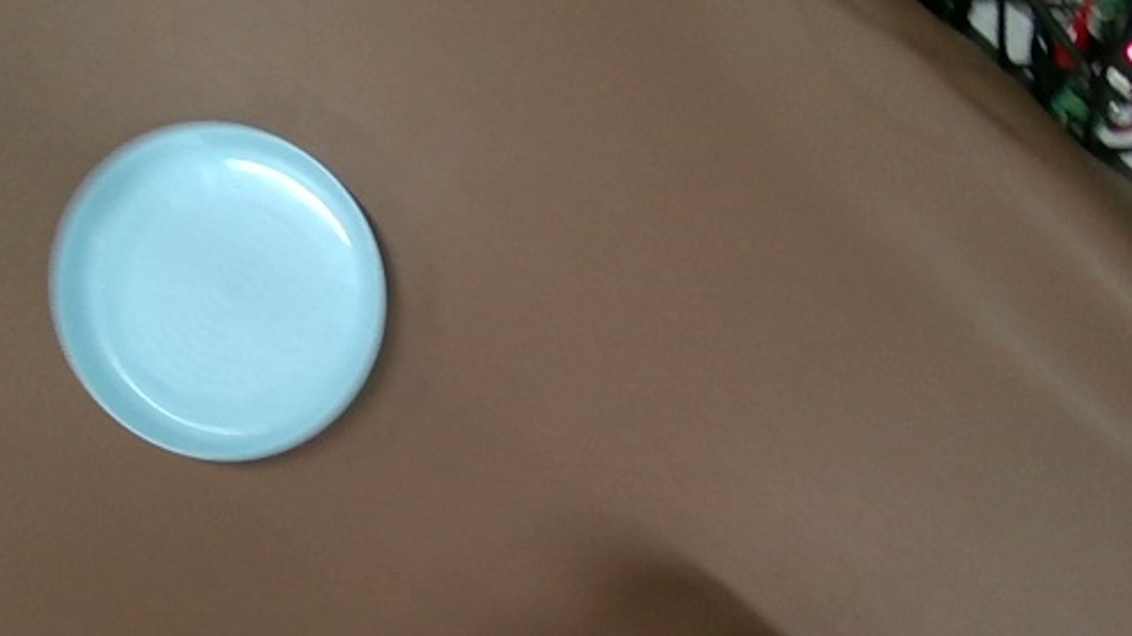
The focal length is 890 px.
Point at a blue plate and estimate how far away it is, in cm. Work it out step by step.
Location: (216, 264)
Edges: (64, 214), (371, 368)
Apparent span = √((371 - 64)² + (368 - 214)²) = 343 px
Physical span ≈ 19.1 cm
Distance from the camera = focal length · physical span / apparent span = 890 · 19.1 / 343 = 49.6 cm
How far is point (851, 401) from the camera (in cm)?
52.3
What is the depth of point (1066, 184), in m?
0.510
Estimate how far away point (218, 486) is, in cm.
52.5
